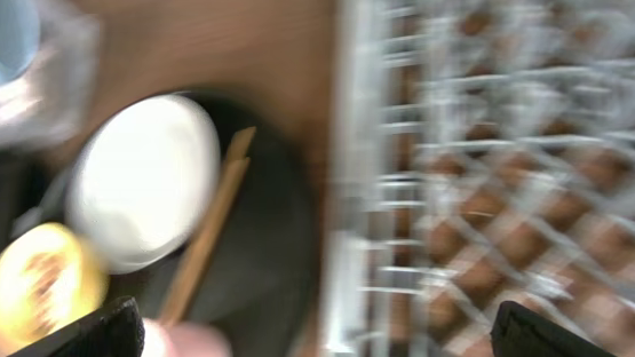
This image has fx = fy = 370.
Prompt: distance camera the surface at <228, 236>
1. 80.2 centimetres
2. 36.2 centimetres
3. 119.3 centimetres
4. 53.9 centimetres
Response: 2. 36.2 centimetres

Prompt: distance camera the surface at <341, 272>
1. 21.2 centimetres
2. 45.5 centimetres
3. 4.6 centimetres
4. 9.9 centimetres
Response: 1. 21.2 centimetres

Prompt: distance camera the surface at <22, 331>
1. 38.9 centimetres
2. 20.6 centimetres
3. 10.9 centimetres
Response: 1. 38.9 centimetres

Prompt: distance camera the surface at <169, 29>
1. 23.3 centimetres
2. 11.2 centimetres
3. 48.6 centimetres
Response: 3. 48.6 centimetres

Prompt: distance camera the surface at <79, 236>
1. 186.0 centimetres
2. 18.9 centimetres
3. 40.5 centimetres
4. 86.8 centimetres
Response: 3. 40.5 centimetres

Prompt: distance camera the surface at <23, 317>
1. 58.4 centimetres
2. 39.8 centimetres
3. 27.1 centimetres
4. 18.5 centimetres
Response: 2. 39.8 centimetres

